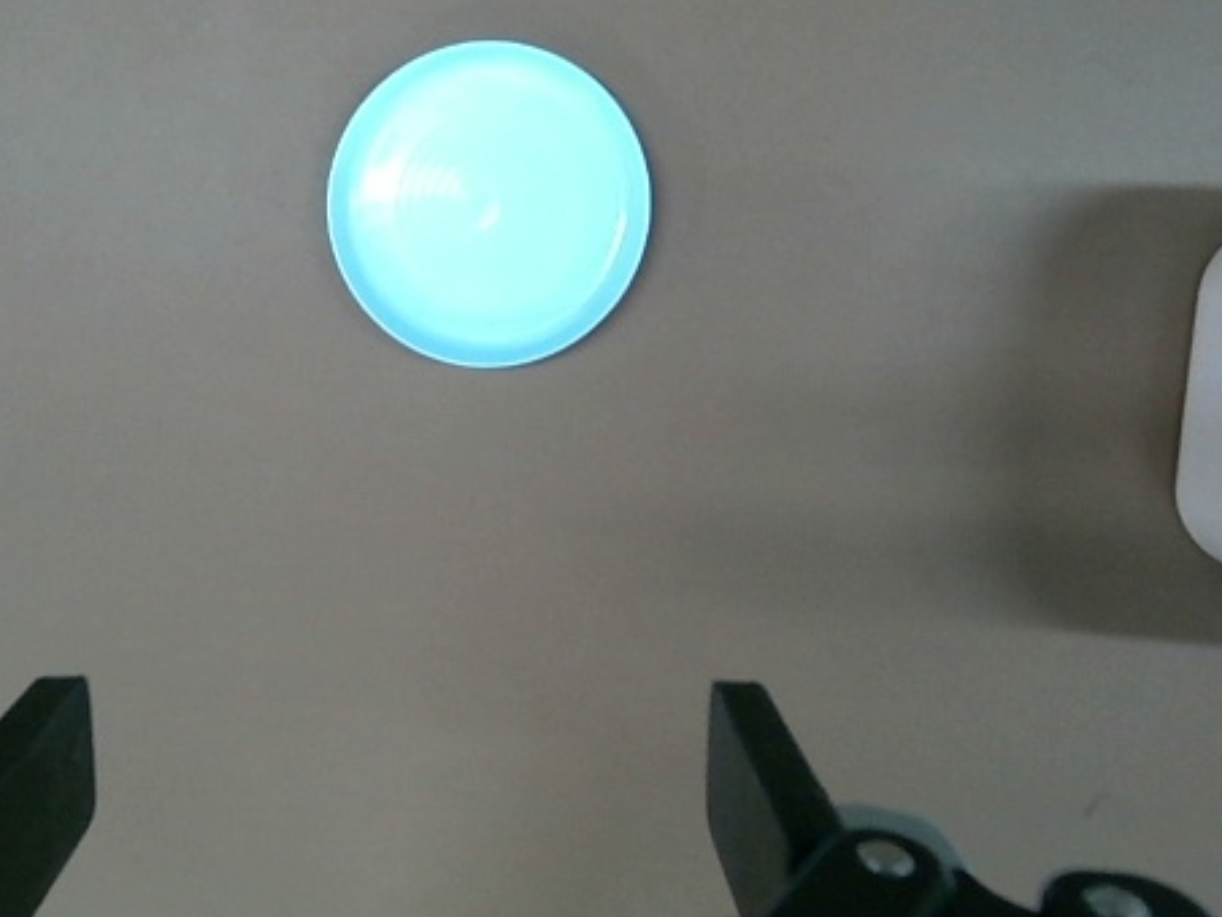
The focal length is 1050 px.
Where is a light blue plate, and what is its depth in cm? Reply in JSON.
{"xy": [487, 201], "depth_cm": 61.3}
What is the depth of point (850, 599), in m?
0.62
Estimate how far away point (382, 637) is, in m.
0.65
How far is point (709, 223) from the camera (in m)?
0.61
